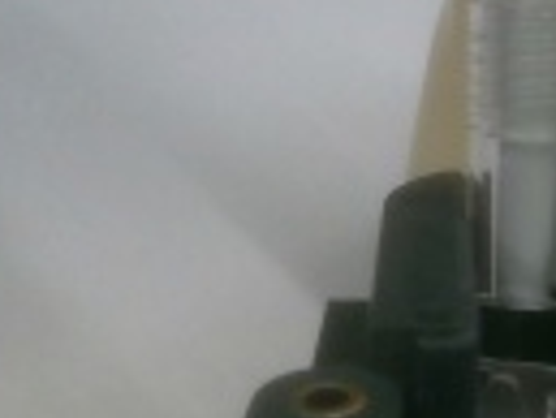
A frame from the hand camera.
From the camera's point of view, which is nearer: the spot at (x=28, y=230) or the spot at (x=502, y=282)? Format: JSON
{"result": "spot at (x=502, y=282)"}
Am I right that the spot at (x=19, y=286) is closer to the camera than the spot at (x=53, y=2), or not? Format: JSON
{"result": true}
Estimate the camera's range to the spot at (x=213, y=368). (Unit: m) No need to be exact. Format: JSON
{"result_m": 0.24}
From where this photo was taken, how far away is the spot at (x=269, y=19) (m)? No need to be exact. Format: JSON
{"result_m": 0.34}
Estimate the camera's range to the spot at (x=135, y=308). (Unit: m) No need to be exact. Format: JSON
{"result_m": 0.25}
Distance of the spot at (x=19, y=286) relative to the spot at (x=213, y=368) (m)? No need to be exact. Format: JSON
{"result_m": 0.06}
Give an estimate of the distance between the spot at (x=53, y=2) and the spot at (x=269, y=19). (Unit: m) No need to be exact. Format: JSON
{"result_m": 0.07}
